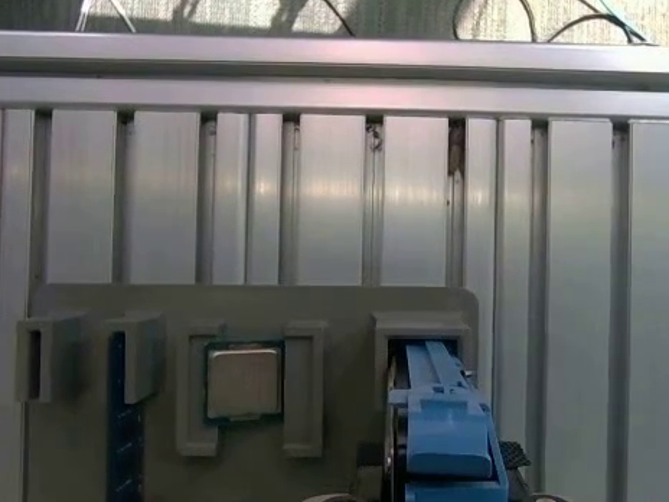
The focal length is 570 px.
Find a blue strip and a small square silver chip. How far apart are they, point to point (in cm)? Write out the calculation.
Blue strip: pixel (121, 472), depth ≈ 24.6 cm
Small square silver chip: pixel (242, 382), depth ≈ 25.4 cm
Offset across the image ≈ 6.3 cm
Depth offset = 25.4 - 24.6 = 0.8 cm
Distance = sqrt(offset across the image^2 + depth offset^2) = sqrt(6.3^2 + 0.8^2) = 6.4 cm
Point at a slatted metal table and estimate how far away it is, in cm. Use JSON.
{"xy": [663, 328], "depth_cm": 27.8}
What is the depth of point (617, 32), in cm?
113.5
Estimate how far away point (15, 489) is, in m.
0.269
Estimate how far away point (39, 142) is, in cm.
27.5
